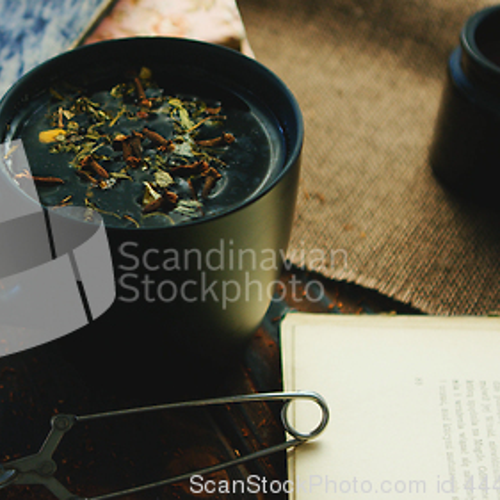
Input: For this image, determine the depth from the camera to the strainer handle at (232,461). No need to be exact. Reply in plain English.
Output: 0.37 m or so.
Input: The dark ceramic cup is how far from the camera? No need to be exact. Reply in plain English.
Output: Somewhere near 0.33 m.
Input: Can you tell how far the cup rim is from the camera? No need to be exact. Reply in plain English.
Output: The depth is 0.38 m.
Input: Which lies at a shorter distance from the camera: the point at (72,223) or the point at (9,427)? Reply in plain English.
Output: The point at (72,223) is the nearer one.
